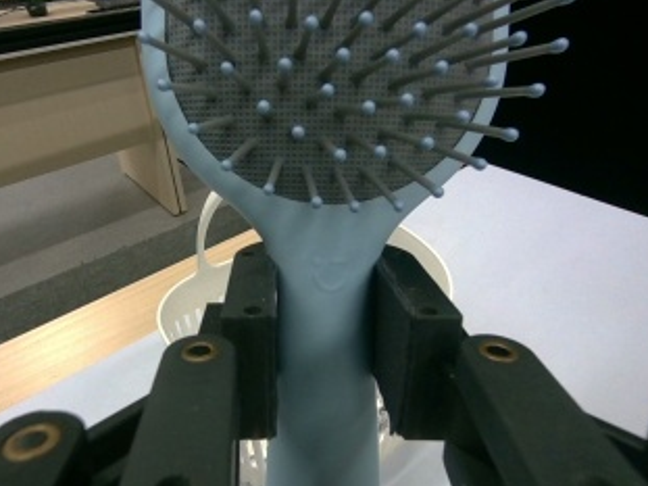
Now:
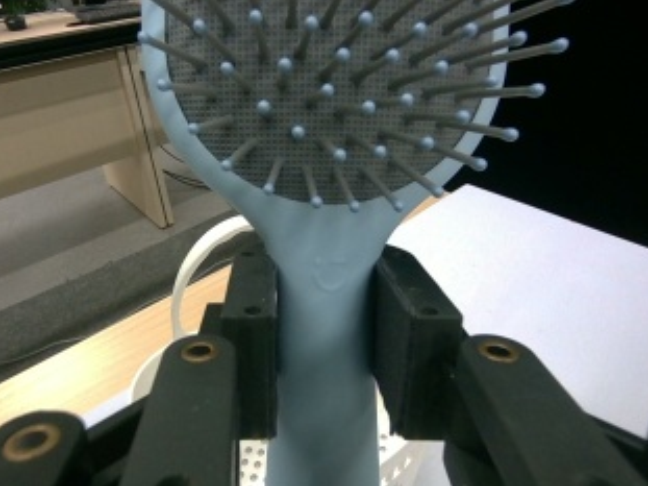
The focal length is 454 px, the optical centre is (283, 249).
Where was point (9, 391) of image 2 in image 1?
[36, 339]
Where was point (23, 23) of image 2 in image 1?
[45, 10]
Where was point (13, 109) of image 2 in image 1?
[33, 93]
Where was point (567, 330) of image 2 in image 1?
[571, 293]
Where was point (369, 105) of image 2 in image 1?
moved
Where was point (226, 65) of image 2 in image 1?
moved
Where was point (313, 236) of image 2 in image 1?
moved
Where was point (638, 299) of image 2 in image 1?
[642, 267]
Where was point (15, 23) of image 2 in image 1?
[37, 10]
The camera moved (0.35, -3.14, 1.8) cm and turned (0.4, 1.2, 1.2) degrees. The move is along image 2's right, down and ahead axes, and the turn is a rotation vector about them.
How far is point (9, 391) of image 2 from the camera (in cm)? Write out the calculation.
Same point in image 1: (36, 339)
Lens distortion: small
Without the rotation = (36, 339) rotated by (-0.4, -1.2, -1.2) degrees = (25, 349)
Disparity in y = 349 − 391 = -42 px
Pixels from centre = 349 − 249 = 100 px
Depth = (focal length × move down − pixels from centre × move ahead) ÷ disparity = (454 × (-3.14) − 100 × 1.8) ÷ (-42) = (-1425.56 − 180) ÷ (-42) = -1605.56 ÷ (-42) = 38.2 cm
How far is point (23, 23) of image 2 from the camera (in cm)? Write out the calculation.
Same point in image 1: (45, 10)
Lens distortion: small
Without the rotation = (45, 10) rotated by (-0.4, -1.2, -1.2) degrees = (29, 17)
Disparity in x = 29 − 23 = 6 px, too small to triangulate
Estimated depth ≈ 141.0 cm
